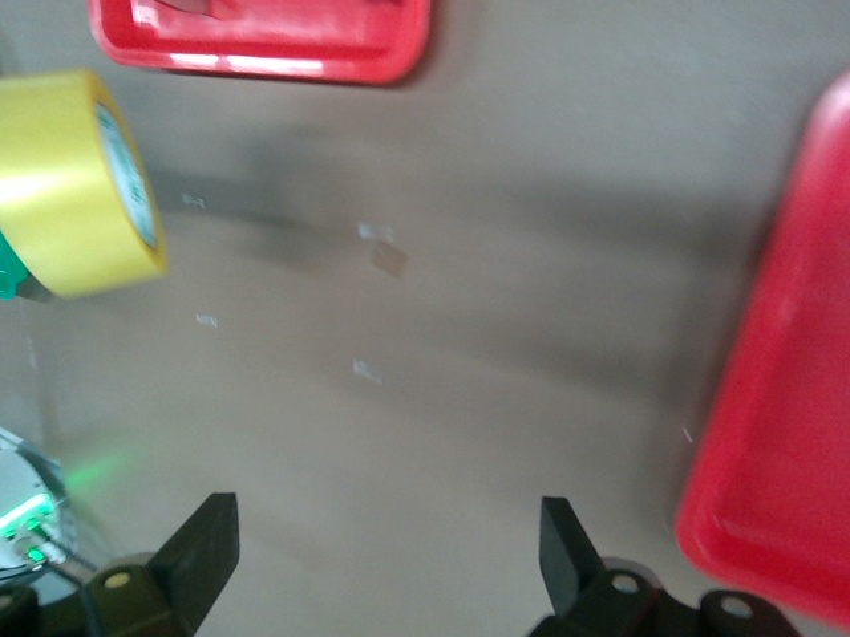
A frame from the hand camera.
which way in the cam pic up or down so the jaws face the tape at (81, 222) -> up
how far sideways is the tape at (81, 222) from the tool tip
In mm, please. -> 170 to the left
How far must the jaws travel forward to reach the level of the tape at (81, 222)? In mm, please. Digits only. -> 117
